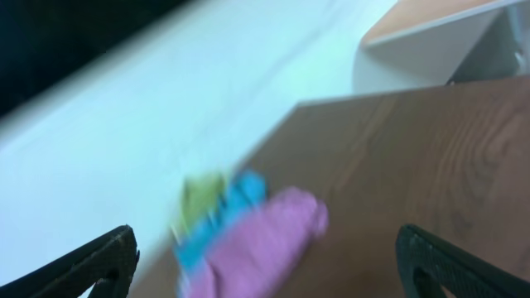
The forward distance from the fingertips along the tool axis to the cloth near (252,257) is 206 mm.
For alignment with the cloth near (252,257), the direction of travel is left.
